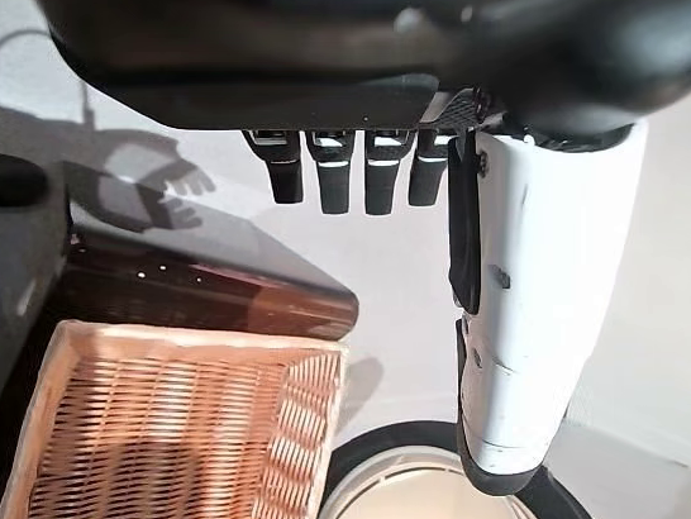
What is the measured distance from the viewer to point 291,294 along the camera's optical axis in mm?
396

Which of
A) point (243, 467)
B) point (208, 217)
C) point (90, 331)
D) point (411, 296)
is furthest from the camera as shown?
point (411, 296)

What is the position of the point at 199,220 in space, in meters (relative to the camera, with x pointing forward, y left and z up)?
(0.691, 0.243, 0.065)

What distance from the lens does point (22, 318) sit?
571 mm

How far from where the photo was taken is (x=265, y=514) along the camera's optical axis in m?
0.44

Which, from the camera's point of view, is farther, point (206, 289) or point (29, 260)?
point (29, 260)

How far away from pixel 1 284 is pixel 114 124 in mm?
253

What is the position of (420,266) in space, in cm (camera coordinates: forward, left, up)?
(109.0, -20.2, -1.9)

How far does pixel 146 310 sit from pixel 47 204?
35.5 cm

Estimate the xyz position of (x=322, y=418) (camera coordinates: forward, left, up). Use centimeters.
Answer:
(42.6, 2.3, -16.1)

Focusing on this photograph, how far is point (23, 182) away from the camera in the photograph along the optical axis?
51.5 centimetres

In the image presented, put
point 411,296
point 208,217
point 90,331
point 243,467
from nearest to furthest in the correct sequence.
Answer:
point 90,331 < point 243,467 < point 208,217 < point 411,296

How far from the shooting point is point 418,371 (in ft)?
3.90

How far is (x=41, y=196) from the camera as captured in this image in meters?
0.54

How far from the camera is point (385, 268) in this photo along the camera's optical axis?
1.01 metres

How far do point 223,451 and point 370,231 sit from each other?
0.61m

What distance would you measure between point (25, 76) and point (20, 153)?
0.10 m

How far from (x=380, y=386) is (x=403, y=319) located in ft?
0.61

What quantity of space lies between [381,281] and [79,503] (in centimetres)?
74.8

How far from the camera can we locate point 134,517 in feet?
1.21

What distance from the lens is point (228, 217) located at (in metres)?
0.72

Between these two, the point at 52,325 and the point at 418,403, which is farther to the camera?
the point at 418,403

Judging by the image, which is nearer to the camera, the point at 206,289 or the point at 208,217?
the point at 206,289
